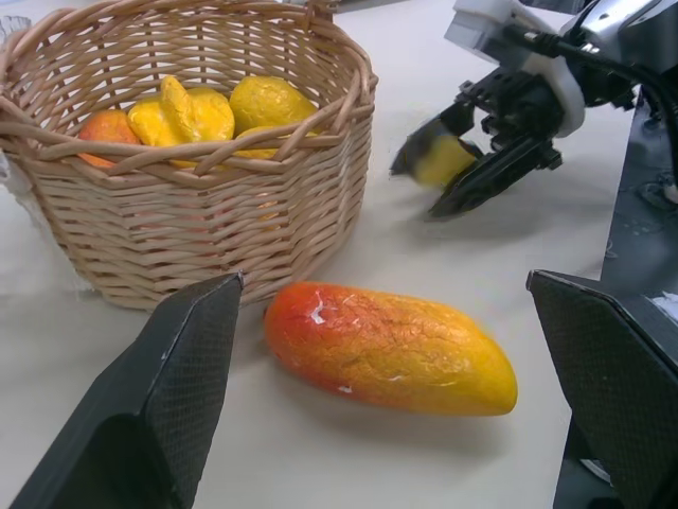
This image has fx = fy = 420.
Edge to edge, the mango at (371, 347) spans 0.048 m.
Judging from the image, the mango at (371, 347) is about 0.111 m long.
